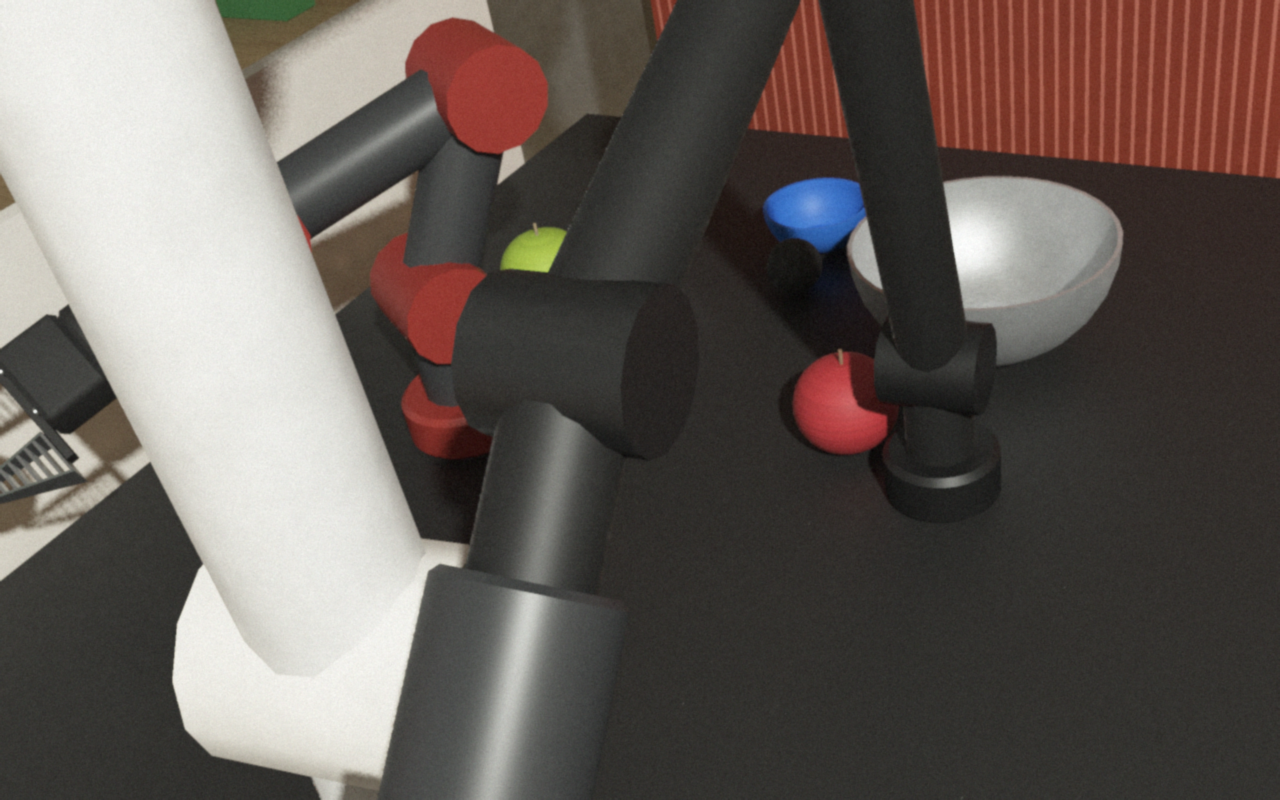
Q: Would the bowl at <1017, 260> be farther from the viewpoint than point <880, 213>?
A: yes
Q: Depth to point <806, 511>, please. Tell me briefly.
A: Approximately 891 millimetres.
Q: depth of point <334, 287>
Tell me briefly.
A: About 1355 millimetres.
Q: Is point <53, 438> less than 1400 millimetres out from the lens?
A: yes
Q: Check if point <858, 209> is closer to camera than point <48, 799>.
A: no
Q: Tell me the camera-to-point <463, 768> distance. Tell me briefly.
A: It's 394 millimetres away.
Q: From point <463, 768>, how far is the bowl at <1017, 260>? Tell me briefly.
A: My estimate is 761 millimetres.
